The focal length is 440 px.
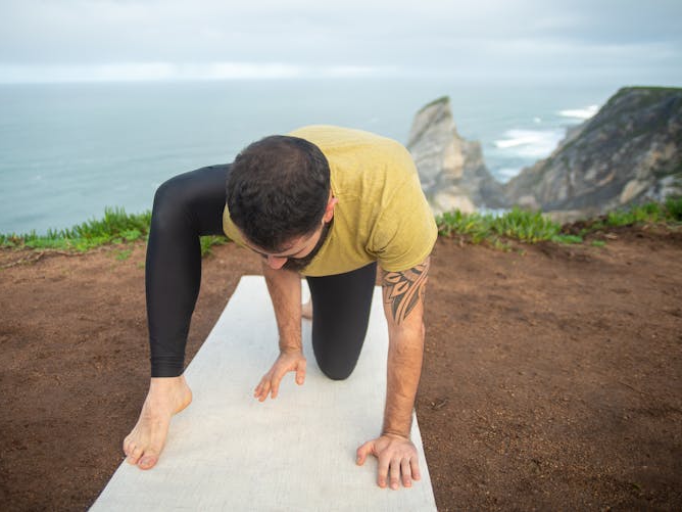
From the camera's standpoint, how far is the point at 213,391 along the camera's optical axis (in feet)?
5.79

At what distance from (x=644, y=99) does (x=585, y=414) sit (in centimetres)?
2002

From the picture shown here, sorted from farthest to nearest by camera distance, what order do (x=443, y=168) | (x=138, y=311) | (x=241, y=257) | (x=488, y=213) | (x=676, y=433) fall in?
(x=443, y=168)
(x=488, y=213)
(x=241, y=257)
(x=138, y=311)
(x=676, y=433)

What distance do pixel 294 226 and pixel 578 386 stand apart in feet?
5.54

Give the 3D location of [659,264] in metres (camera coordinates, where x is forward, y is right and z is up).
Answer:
(3.28, 2.33, -0.06)

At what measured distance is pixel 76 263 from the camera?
2.98 meters

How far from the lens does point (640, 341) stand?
2.36 metres

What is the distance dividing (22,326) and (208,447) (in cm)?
145

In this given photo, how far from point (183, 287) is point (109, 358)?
3.05ft

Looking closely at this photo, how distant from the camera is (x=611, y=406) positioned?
1896 millimetres

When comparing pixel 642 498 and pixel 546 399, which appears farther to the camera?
pixel 546 399

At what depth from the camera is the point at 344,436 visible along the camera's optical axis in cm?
157

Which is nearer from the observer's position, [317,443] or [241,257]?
[317,443]

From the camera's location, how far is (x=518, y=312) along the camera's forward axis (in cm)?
263

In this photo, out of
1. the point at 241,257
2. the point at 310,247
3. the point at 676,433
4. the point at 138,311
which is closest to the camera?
the point at 310,247

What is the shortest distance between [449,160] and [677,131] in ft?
61.8

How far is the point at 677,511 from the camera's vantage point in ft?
4.66

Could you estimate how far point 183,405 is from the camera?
62.7 inches

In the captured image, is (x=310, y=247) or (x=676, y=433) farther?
(x=676, y=433)

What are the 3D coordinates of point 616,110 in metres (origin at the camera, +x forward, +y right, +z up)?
(19.29, 11.92, 6.29)

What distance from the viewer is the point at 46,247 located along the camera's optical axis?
10.3 ft

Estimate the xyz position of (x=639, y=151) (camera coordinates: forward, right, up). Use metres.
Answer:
(16.80, 11.26, 3.93)

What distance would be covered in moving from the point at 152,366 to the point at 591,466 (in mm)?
1579
